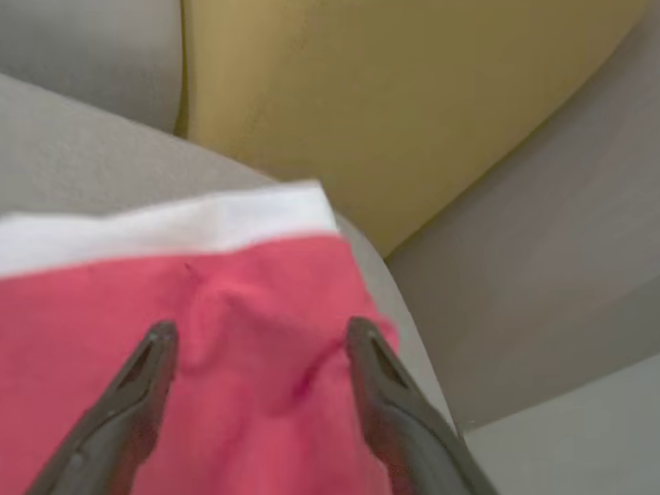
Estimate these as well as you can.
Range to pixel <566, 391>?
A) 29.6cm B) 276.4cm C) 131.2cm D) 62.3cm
D) 62.3cm
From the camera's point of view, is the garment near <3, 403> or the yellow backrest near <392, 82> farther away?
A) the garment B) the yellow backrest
B) the yellow backrest
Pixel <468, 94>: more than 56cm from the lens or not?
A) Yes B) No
B) No
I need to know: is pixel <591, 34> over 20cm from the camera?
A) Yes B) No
A) Yes
